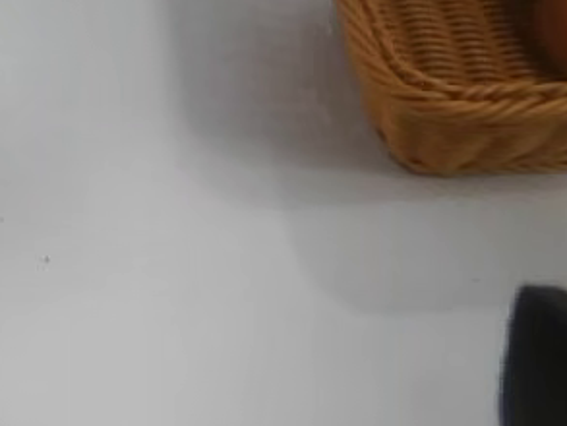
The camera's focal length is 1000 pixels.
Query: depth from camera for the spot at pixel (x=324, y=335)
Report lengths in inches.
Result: 16.2
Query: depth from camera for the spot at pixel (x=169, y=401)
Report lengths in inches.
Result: 15.2
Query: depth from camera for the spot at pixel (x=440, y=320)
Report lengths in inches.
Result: 16.7
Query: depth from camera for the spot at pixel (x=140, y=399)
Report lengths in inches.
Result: 15.1
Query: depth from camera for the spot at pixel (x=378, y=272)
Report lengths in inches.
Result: 17.0
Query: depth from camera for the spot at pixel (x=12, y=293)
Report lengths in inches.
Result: 15.8
